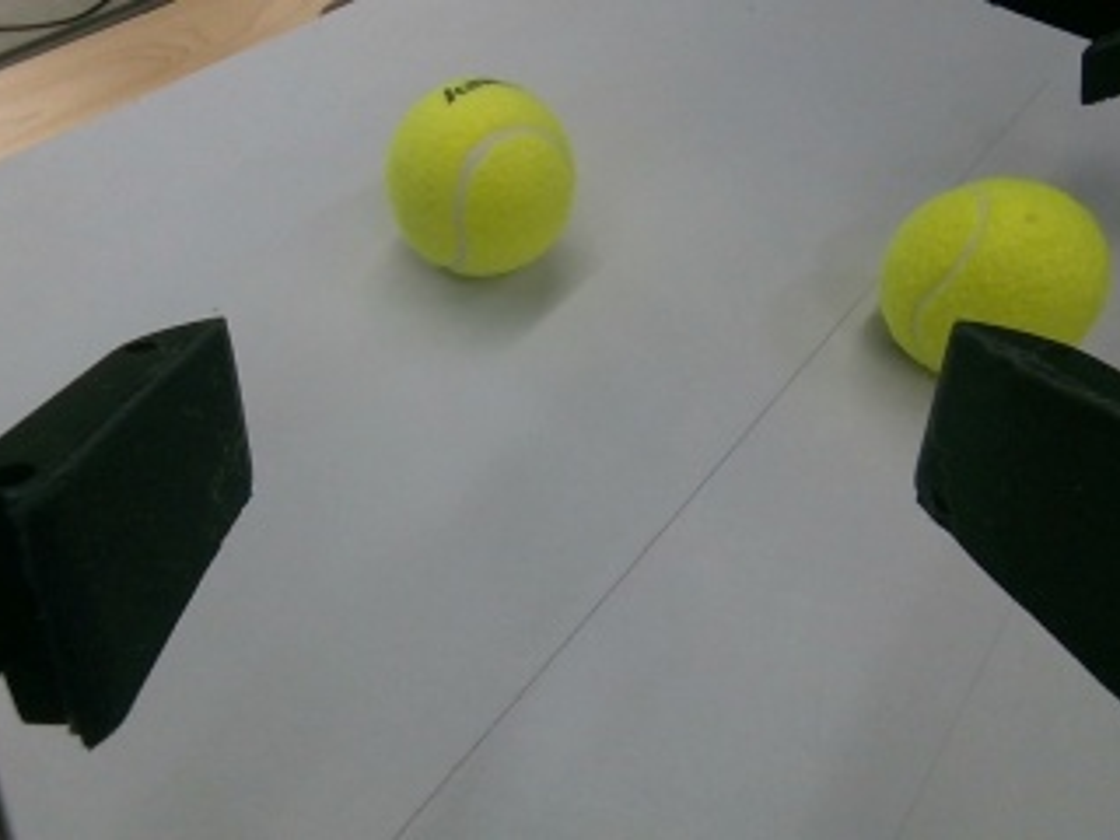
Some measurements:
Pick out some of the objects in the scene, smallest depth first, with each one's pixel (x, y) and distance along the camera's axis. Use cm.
- yellow tennis ball: [1016, 253]; 22.5 cm
- yellow tennis ball: [481, 176]; 23.9 cm

